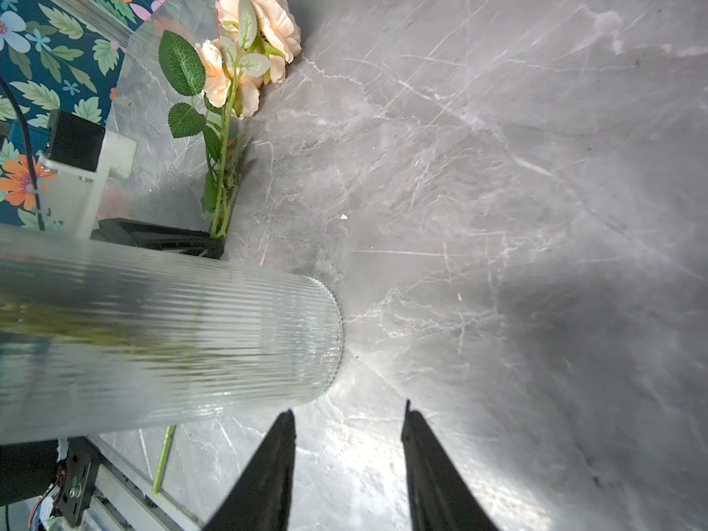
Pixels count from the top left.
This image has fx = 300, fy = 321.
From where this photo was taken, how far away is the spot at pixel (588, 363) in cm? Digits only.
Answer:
13.5
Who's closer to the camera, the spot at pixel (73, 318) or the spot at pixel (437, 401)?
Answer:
spot at pixel (73, 318)
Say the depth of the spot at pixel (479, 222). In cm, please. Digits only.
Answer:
17.0
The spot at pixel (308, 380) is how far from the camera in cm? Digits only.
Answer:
18.7
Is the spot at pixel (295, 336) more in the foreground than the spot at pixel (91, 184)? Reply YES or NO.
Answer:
YES.
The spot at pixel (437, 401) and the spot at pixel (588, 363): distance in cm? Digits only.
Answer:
7.1
